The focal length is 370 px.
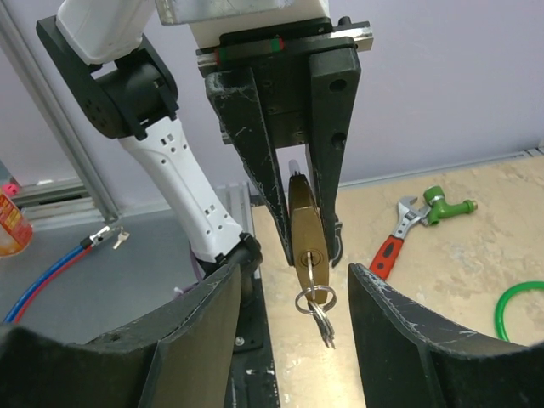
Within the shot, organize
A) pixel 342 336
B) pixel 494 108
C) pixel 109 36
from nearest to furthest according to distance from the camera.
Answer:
pixel 109 36 < pixel 342 336 < pixel 494 108

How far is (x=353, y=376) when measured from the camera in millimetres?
519

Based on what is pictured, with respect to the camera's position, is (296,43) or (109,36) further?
(109,36)

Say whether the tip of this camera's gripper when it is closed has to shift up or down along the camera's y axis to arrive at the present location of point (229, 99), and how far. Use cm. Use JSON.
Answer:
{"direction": "up", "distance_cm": 7.3}

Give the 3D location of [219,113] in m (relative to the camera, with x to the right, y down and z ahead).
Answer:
(-0.023, -0.041, 0.168)

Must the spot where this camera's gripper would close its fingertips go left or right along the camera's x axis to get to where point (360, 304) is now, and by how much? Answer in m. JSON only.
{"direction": "right", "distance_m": 0.019}

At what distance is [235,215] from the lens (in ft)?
2.577

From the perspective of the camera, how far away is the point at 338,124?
0.180 meters

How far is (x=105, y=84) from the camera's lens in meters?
0.393

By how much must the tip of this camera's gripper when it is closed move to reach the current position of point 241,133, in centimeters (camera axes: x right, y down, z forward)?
(-2.3, -6.2, 3.1)

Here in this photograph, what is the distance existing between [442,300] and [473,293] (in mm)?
54

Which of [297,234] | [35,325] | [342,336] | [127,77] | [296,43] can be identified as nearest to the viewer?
[296,43]

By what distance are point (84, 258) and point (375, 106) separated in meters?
0.657

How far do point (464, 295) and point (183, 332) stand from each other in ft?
2.052

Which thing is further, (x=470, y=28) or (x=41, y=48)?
(x=470, y=28)

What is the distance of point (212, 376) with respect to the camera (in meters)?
0.099

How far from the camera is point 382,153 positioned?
845mm

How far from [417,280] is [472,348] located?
60.7cm

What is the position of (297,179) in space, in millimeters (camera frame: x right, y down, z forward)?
(14, -13, 204)

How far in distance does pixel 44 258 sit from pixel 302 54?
30.16 inches

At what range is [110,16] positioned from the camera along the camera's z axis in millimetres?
326

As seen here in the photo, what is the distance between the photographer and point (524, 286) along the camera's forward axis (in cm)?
57.7

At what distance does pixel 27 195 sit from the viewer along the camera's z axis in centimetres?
98.6

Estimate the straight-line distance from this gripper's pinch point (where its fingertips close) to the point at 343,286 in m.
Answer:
0.510

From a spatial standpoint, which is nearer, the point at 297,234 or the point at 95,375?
the point at 95,375

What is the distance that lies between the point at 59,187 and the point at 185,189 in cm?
67.4

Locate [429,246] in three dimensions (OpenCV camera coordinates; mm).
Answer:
(295, 80, 668)
